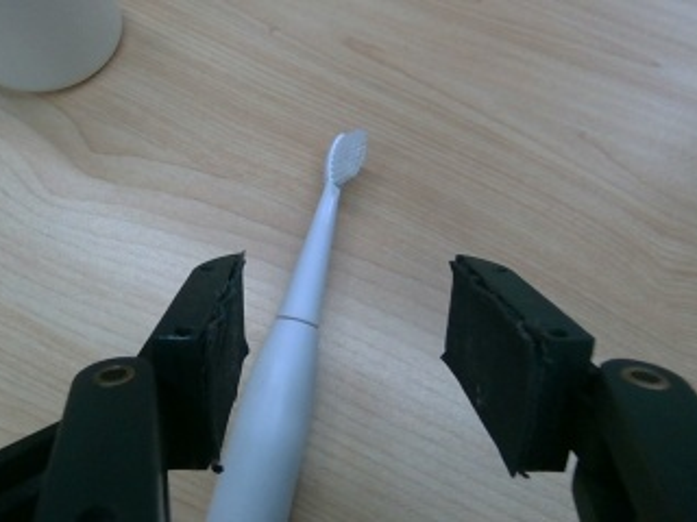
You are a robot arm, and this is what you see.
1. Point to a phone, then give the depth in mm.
Not found.
